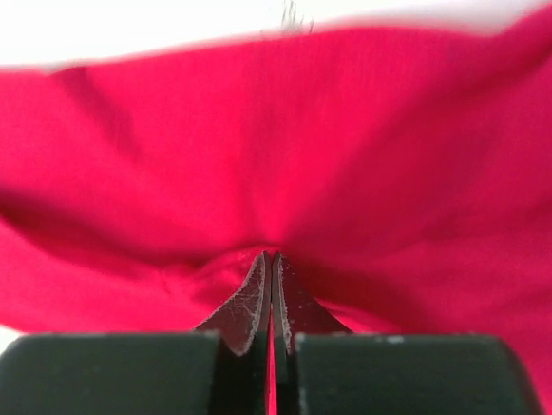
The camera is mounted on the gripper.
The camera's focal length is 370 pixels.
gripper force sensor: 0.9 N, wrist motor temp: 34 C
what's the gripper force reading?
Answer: 0.9 N
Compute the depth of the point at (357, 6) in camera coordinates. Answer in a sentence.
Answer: From the lens, the point at (357, 6) is about 13.5 cm away.
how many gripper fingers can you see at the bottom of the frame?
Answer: There are two gripper fingers in view.
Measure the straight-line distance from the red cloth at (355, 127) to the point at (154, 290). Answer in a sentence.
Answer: The red cloth at (355, 127) and the point at (154, 290) sit about 13.1 cm from each other.
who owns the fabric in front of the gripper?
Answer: I can't tell who owns it from a photo.
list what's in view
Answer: A red cloth, the dark gripper's fingers, and a white surface behind them.
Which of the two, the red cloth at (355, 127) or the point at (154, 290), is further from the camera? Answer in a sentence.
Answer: Out of the red cloth at (355, 127) and the point at (154, 290), the one further from the camera is the point at (154, 290).
